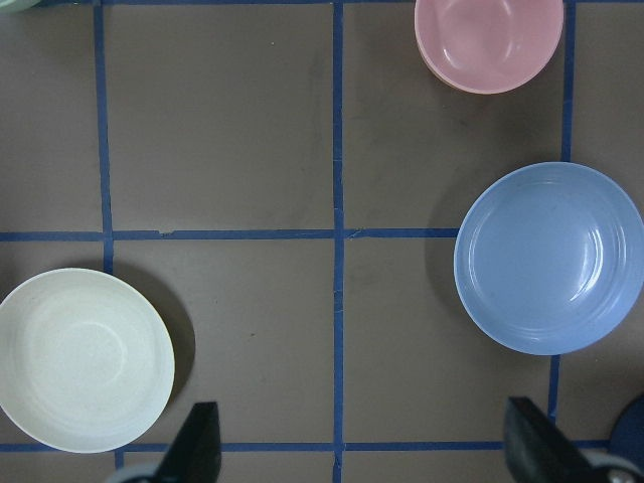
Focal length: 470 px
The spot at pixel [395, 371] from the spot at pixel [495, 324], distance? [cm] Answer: 11.8 cm
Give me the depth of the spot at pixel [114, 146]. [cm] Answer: 49.0 cm
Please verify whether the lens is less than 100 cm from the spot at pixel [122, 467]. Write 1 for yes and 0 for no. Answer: 1
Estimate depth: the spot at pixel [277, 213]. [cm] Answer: 49.8 cm
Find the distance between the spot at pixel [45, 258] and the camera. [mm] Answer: 503 mm
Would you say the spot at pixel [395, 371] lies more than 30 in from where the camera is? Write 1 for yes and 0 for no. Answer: 0
